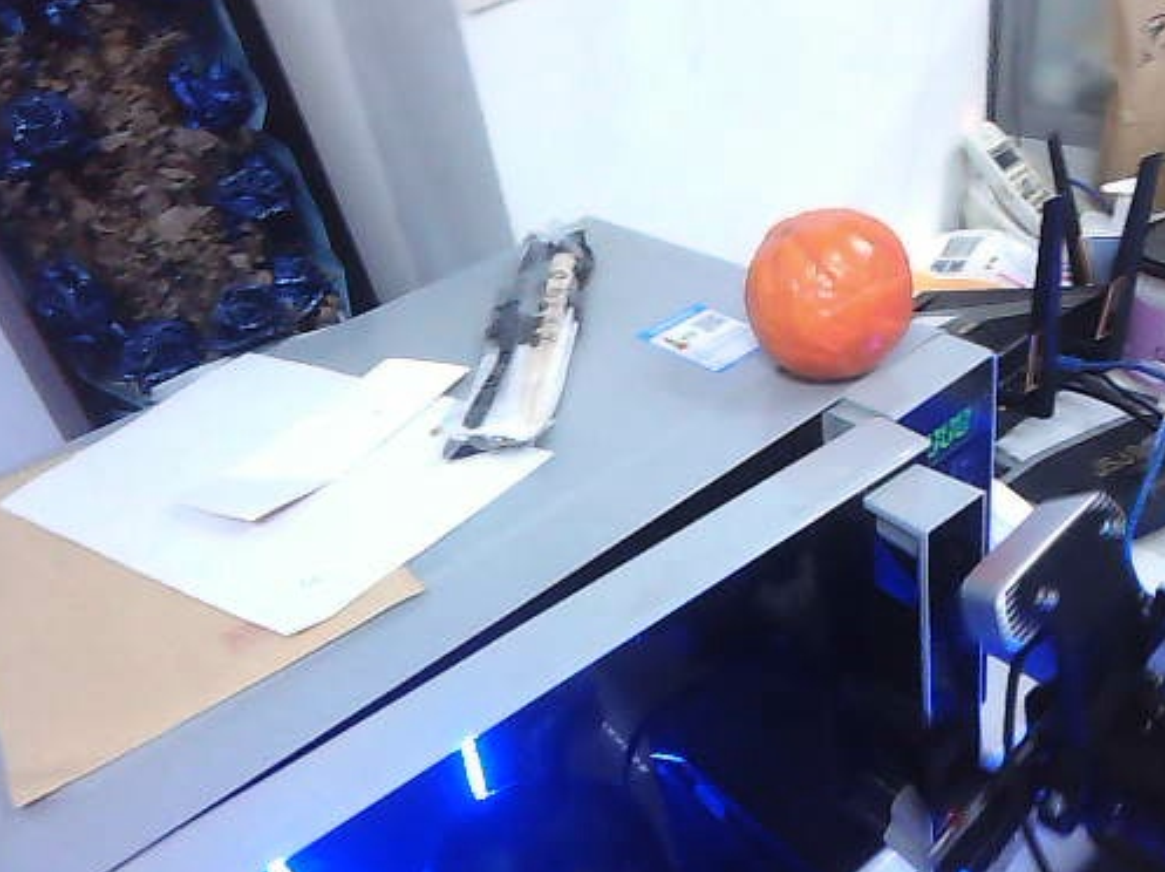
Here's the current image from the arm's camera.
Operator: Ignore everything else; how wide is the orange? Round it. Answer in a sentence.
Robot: From the image, the width of the orange is estimated at 8 centimetres.
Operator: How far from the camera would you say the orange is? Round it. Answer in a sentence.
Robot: The distance between the lens and the orange is 45 centimetres.
